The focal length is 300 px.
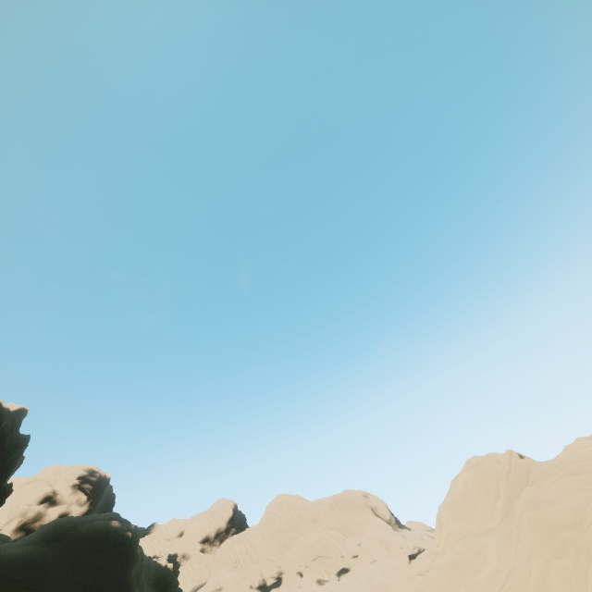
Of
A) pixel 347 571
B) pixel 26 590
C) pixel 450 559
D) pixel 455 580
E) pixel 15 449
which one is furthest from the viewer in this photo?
pixel 347 571

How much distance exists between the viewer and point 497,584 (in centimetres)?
1549

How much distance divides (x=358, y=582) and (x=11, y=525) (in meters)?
86.4

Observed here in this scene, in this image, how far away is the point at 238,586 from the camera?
216 feet

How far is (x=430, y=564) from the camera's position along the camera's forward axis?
2094 cm

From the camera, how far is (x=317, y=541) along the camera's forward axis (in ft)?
216

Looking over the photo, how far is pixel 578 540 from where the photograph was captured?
11859 millimetres

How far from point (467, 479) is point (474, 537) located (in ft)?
12.3

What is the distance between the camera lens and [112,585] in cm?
2845

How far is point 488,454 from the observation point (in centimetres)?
2162

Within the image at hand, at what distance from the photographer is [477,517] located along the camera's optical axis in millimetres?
20266

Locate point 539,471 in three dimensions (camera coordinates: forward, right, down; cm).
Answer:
(1677, 1381, 993)

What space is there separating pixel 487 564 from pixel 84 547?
124ft

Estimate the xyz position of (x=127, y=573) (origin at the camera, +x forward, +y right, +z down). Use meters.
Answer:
(30.22, -17.23, 28.38)

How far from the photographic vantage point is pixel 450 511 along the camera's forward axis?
2200 centimetres

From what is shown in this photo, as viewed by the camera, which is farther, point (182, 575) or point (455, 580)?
point (182, 575)

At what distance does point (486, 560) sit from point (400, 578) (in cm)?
982

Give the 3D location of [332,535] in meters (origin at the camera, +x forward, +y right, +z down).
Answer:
(66.38, 8.19, 53.62)

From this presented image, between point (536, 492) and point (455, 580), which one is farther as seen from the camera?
point (455, 580)

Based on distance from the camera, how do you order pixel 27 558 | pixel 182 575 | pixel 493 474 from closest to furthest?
pixel 493 474
pixel 27 558
pixel 182 575

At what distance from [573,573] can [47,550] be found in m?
43.9

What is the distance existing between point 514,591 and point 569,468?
6.44 metres

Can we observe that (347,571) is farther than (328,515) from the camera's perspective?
No
